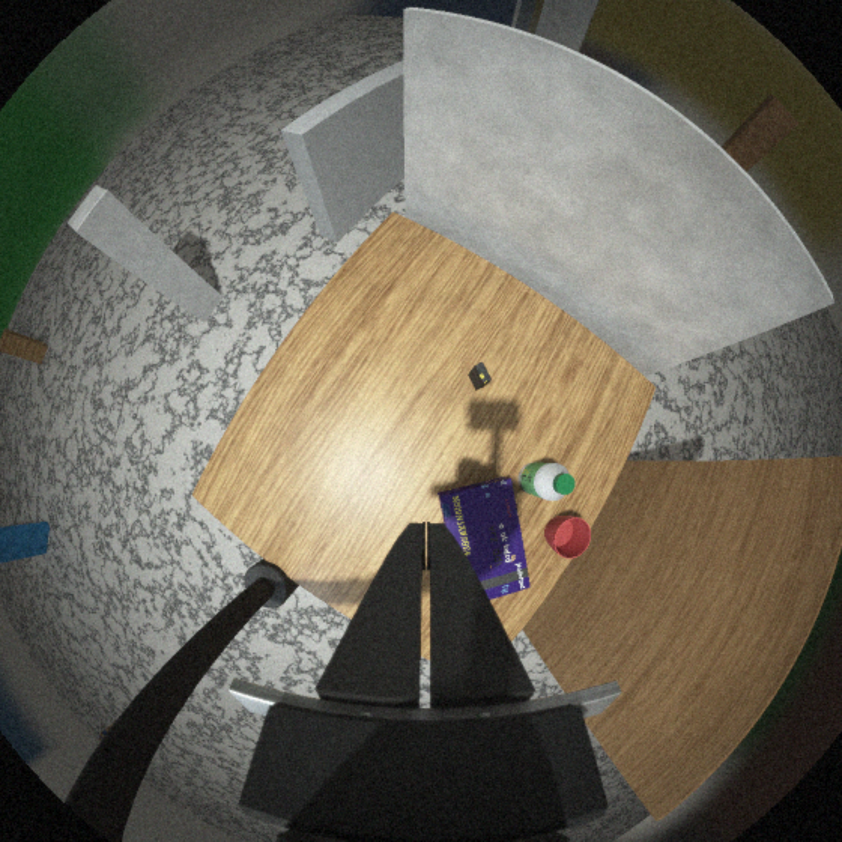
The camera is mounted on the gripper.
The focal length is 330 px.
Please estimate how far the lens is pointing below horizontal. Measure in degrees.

84°

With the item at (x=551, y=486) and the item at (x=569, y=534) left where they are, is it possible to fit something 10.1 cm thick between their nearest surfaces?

no

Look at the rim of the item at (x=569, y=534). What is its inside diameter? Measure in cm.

6.8 cm

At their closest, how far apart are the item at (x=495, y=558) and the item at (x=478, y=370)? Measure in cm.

15.3 cm

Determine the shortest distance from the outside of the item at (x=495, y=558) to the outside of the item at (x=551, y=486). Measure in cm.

2.5 cm

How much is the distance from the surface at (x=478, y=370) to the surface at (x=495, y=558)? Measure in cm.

29.9 cm

